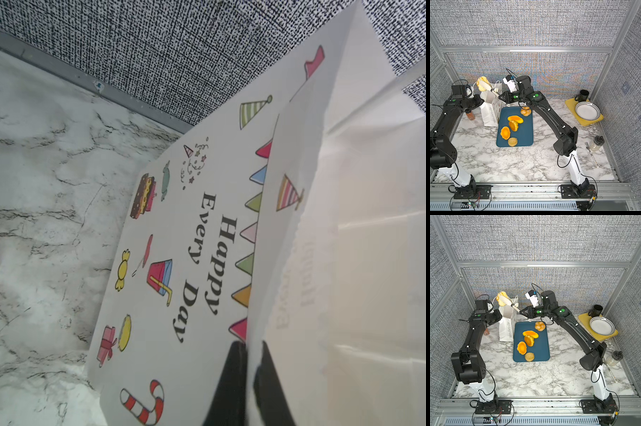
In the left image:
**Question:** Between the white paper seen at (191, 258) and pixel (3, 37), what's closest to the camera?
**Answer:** The white paper seen at (191, 258).

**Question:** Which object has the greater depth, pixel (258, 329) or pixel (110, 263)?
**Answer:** Pixel (110, 263).

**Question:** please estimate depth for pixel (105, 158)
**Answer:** About 33.2 centimetres.

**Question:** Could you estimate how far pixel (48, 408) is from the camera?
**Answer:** About 25.1 centimetres.

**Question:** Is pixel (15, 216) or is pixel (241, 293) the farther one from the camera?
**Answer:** Pixel (15, 216).

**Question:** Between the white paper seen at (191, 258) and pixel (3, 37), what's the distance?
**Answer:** About 39.4 centimetres.

